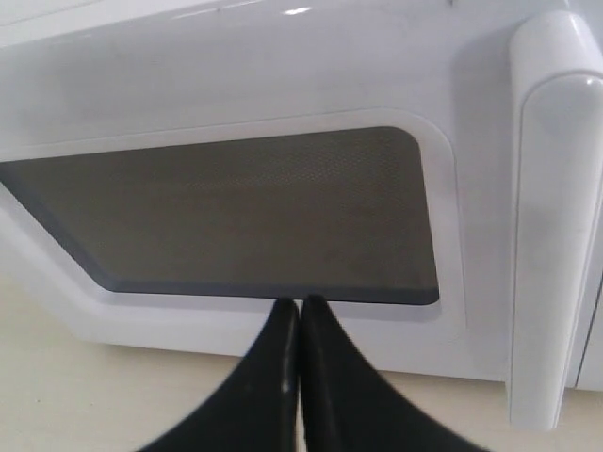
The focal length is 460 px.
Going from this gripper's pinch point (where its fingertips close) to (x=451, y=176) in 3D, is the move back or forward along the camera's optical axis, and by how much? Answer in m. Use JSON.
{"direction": "forward", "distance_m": 0.046}

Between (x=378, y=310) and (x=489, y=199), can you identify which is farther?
(x=378, y=310)

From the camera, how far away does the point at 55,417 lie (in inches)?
13.79

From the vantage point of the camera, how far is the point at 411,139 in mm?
166

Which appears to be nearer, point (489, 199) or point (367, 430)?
point (367, 430)

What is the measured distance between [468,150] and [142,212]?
0.548 ft

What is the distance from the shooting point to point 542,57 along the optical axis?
4.28 inches

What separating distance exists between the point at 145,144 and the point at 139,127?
1.1cm

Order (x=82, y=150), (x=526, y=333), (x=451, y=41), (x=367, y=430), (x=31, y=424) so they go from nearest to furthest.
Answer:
(x=367, y=430), (x=451, y=41), (x=526, y=333), (x=82, y=150), (x=31, y=424)

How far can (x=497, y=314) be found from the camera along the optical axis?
0.21m

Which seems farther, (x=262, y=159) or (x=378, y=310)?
(x=378, y=310)

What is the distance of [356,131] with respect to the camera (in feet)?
0.56

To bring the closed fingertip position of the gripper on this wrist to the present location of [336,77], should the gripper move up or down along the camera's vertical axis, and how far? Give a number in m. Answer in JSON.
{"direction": "up", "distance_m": 0.075}

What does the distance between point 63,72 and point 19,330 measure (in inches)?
13.49

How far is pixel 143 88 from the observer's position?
17.2cm

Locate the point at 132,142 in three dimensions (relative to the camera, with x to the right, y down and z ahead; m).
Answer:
(-0.071, -0.027, 0.197)

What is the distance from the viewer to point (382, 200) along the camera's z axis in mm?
194

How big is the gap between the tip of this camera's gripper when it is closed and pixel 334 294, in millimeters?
140

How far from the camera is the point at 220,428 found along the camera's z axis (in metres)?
0.07

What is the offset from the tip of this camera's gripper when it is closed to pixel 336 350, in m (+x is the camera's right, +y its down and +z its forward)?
(0.005, -0.006, -0.031)

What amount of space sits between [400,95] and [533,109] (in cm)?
4.8

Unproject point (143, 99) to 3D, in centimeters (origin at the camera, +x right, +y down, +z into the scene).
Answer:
(-5.9, -4.1, 17.6)

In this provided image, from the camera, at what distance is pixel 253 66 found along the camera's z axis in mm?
154

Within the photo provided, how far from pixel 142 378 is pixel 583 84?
0.35m

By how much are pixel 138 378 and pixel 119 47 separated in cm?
27.5

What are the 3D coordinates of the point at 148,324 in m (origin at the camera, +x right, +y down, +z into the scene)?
(-0.102, 0.079, 0.315)

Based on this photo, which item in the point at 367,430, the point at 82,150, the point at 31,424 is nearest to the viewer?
the point at 367,430
